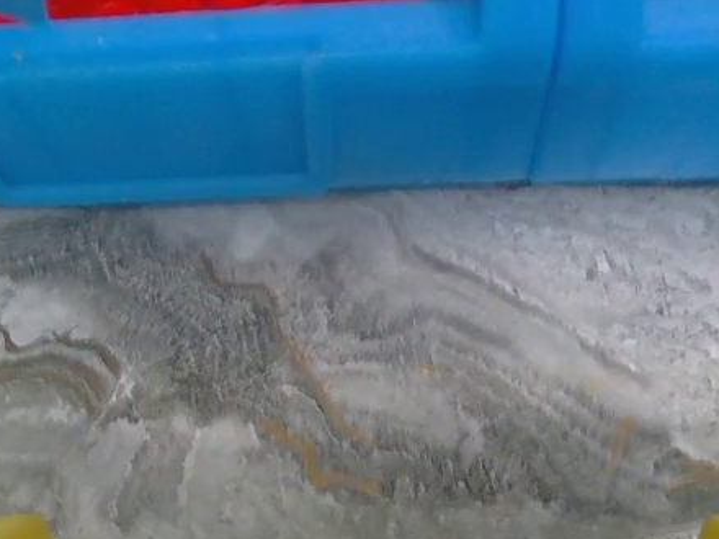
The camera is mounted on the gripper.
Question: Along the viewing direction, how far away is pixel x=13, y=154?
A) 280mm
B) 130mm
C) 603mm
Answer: B) 130mm

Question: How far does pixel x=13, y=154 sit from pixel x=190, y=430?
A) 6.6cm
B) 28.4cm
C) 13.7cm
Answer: A) 6.6cm

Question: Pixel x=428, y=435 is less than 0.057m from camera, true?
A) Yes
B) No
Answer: B) No

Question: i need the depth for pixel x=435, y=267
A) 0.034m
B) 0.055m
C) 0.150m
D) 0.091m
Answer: C) 0.150m

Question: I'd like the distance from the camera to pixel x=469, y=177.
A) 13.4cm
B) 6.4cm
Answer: A) 13.4cm

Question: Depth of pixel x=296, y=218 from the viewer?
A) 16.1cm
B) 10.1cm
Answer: A) 16.1cm

